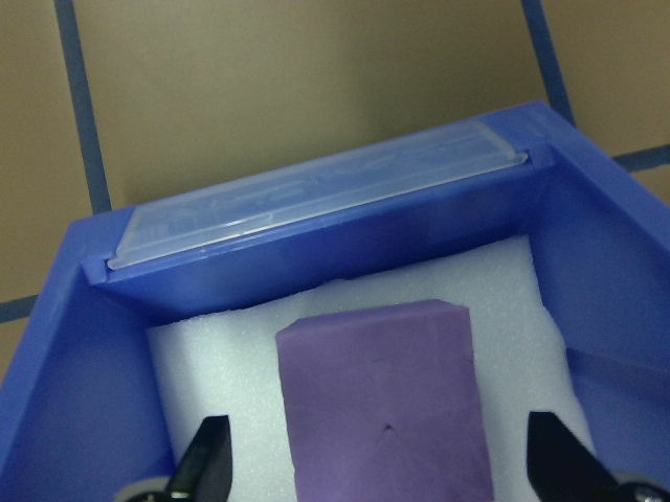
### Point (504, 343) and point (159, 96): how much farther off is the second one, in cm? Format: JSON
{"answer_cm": 5.1}

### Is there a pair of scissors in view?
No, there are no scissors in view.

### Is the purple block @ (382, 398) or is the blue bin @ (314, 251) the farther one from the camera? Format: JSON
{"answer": "blue bin"}

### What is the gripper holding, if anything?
Nothing

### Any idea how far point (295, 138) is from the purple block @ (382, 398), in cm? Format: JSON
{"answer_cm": 15.1}

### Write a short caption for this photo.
Gripper over a block in a bin

